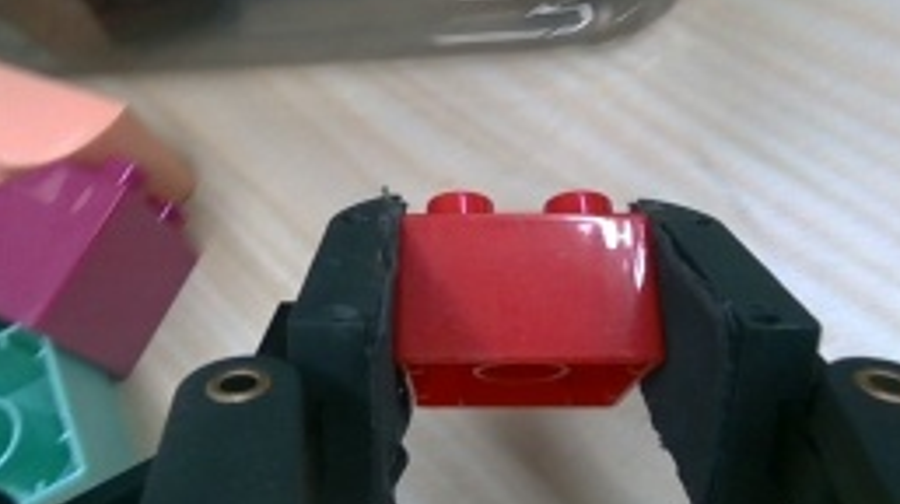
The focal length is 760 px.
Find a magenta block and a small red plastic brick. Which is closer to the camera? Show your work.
Magenta block: pixel (61, 253), depth: about 12.8 cm
Small red plastic brick: pixel (530, 306), depth: about 9.0 cm
Comparison: 9.0 < 12.8
Answer: small red plastic brick
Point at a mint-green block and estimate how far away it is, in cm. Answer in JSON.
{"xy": [5, 421], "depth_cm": 13.0}
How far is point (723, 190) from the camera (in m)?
0.154
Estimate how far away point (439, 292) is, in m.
0.091
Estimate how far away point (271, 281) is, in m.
0.156
